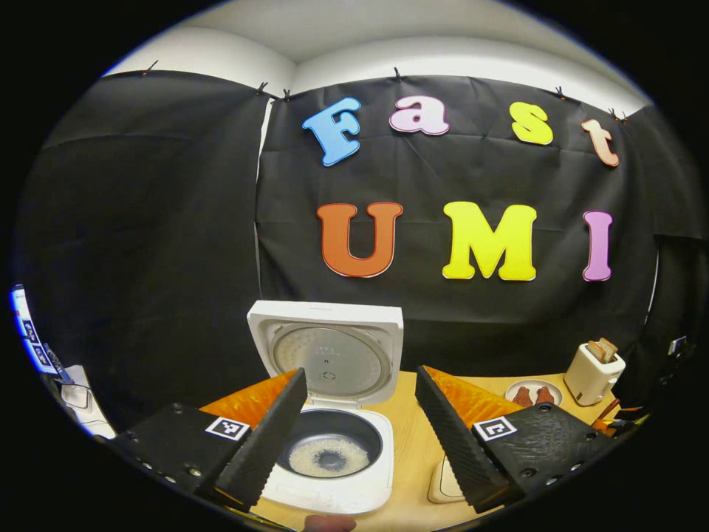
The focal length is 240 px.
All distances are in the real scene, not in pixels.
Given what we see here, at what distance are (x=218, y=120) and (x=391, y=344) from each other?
40.54 inches

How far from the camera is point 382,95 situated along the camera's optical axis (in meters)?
0.717

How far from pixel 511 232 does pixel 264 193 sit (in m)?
0.949

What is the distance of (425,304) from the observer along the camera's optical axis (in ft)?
2.523

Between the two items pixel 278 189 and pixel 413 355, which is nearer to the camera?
pixel 413 355

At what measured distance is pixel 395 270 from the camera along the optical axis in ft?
2.611

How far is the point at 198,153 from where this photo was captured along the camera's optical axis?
2.027 feet

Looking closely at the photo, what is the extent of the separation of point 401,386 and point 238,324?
65.3cm

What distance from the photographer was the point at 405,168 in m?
0.748

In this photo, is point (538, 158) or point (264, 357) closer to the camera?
point (264, 357)

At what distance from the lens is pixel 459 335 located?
71.9 centimetres

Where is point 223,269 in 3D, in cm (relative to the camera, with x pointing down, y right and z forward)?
(1.3, -48.6, 77.7)

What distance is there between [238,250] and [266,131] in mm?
628

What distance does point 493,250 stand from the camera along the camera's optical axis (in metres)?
0.681

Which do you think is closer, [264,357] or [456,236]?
[264,357]

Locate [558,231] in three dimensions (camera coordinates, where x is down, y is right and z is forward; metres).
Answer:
(-0.138, 0.695, 0.574)

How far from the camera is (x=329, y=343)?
0.313 m
